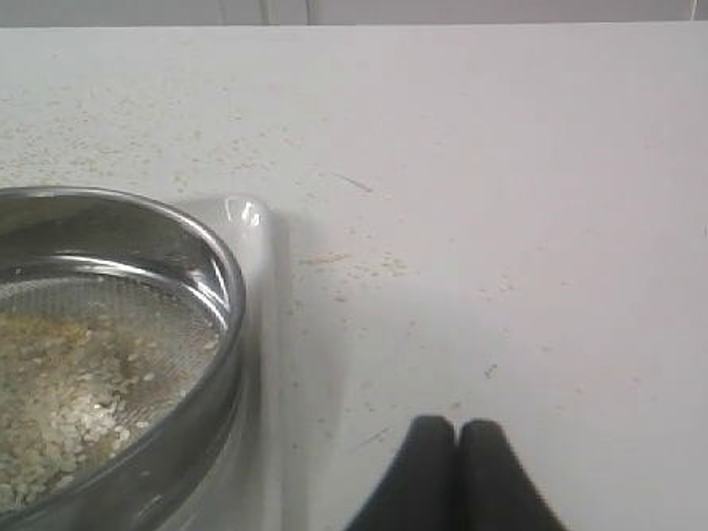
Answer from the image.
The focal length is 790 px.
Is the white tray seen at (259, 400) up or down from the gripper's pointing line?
Down.
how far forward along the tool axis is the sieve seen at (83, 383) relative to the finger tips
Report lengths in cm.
21.1 centimetres.
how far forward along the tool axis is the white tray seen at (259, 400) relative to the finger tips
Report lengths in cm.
20.1 centimetres.
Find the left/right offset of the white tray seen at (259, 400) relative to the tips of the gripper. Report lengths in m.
0.083 metres left.
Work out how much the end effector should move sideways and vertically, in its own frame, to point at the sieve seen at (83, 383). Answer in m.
0.162 metres left, 0.098 metres down.
